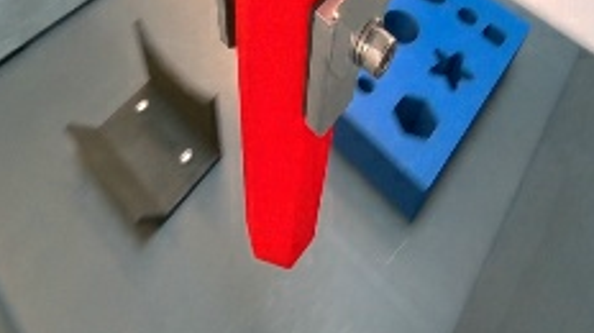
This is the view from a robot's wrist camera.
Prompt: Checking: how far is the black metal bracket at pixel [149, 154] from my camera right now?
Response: Close to 42.4 centimetres.

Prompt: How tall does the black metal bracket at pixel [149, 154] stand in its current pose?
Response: I'd say 5.4 centimetres.

